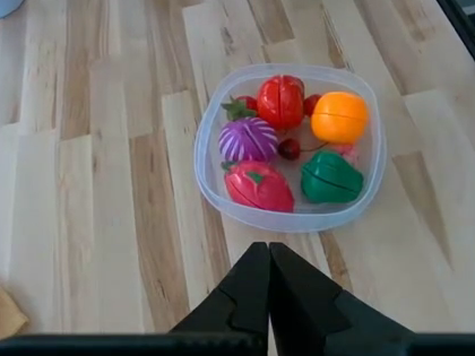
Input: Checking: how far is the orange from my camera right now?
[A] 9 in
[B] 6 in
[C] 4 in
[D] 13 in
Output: D
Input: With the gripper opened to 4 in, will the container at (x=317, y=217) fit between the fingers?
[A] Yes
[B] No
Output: B
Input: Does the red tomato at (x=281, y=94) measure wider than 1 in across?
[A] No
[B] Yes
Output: B
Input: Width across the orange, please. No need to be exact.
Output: 2 in
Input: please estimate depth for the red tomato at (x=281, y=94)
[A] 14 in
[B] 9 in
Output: A
